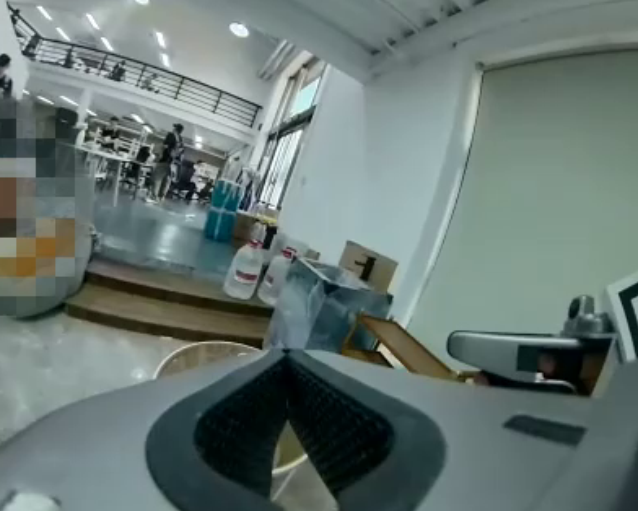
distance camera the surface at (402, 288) 156.4 cm
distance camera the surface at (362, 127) 222.6 cm
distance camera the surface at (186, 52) 484.1 cm
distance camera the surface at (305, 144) 333.3 cm
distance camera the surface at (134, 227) 236.0 cm
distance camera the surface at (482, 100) 140.8 cm
